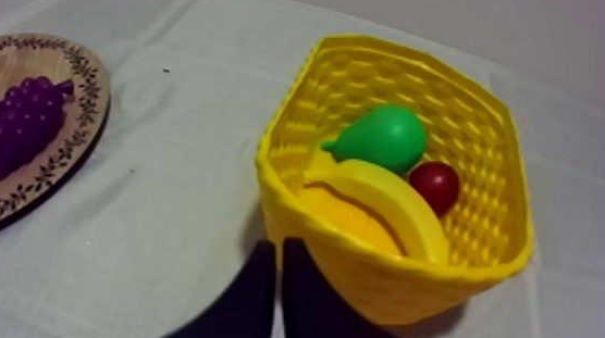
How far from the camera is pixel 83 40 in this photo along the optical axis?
0.452 m

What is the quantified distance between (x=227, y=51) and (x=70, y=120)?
20.9cm

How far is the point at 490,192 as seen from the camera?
0.314 meters

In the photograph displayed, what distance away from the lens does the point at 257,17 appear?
556 mm

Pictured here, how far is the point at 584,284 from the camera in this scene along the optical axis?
0.342m

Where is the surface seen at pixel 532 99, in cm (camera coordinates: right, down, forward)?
(35.0, -10.4, 56.9)

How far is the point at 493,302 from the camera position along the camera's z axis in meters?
0.314

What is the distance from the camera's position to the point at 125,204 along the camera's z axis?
31.1 centimetres

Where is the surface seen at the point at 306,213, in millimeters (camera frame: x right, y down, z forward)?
(2, 22, 207)

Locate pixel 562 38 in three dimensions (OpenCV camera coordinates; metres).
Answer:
(0.433, -0.214, 0.584)

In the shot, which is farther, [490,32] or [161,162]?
[490,32]

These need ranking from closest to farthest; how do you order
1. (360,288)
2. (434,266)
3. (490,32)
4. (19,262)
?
(434,266) < (360,288) < (19,262) < (490,32)

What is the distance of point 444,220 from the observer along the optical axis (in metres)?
0.352

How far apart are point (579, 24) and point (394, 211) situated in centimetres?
52.9

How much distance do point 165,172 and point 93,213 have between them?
0.238 feet

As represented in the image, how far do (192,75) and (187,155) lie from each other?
12.1 centimetres

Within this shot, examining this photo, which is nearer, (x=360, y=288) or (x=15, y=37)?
(x=360, y=288)

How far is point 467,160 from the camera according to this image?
364mm

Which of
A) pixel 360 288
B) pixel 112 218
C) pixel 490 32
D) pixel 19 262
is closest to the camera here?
pixel 360 288

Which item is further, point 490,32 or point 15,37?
point 490,32

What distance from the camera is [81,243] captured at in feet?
0.916

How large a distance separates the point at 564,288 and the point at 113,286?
0.386m

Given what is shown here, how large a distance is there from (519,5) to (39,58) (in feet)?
2.227
